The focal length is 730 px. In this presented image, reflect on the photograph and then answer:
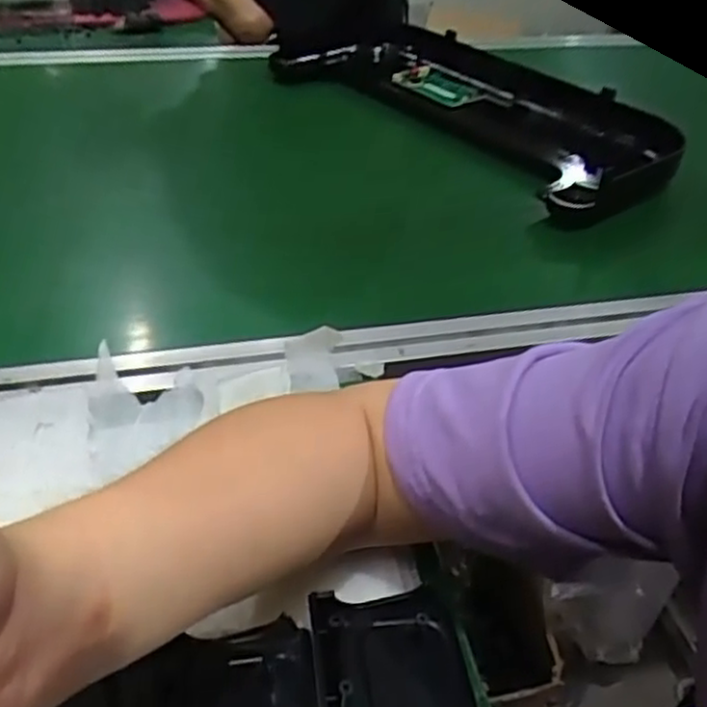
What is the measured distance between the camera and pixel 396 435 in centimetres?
32.5

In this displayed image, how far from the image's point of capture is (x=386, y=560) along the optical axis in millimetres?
372

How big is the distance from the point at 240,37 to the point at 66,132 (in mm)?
326

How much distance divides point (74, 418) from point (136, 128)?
1.729 feet

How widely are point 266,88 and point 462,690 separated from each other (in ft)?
2.419

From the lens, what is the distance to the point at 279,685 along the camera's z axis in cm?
32.3

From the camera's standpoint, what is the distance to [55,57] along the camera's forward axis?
931mm

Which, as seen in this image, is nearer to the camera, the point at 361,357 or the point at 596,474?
the point at 596,474

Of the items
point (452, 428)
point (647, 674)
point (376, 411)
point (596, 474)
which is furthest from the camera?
point (647, 674)

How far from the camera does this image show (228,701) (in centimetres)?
31.7

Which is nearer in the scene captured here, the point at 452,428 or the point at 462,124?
the point at 452,428

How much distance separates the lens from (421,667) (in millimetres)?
334

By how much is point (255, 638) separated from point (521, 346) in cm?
28.3

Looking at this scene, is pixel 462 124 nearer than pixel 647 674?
Yes

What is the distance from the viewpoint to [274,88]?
870 millimetres

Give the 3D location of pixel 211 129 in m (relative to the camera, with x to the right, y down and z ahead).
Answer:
(-0.174, -0.275, 0.901)

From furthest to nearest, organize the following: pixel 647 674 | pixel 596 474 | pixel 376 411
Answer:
pixel 647 674, pixel 376 411, pixel 596 474

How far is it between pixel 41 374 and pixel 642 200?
0.521 meters

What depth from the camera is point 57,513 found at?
20.1cm

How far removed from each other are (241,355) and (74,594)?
0.334 meters

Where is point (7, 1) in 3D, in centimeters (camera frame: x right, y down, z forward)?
(-46.0, -46.8, 97.6)

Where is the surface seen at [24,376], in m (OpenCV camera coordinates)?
(-0.216, 0.015, 0.482)

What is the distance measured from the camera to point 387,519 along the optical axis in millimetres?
338
